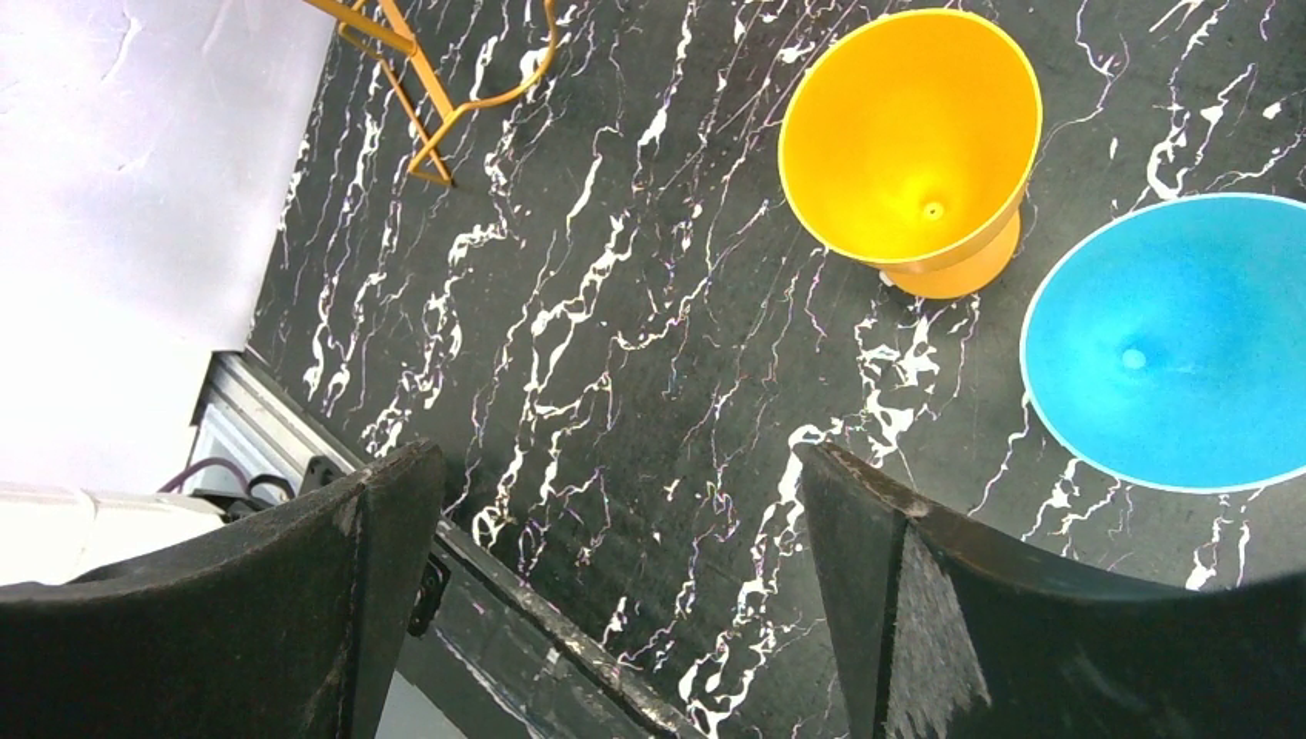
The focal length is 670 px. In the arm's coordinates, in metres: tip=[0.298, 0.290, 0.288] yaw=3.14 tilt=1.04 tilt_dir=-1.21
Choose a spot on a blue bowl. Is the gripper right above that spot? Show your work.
Blue bowl: at (1163, 334)
Spot straight below the gripper: (879, 430)
Error right in the picture ≈ 0.127 m
Error up in the picture ≈ 0.040 m
Picture right, in the arm's axes = (cos(yaw), sin(yaw)) = (cos(3.14), sin(3.14)) = (-1.000, 0.002)
Picture up, in the arm's axes = (-sin(yaw), cos(yaw)) = (-0.002, -1.000)
Move = error right * picture right + error up * picture up = 0.127 * (-1.000, 0.002) + 0.040 * (-0.002, -1.000) = (-0.127, -0.040) m
Target = tip + move = (0.298, 0.290) + (-0.127, -0.040) = (0.171, 0.250) m
Distance to move = sqrt((-0.127)^2 + (-0.040)^2) = 0.133 m
Lined up (within 0.02 m)? 0.133 >= 0.02, so no
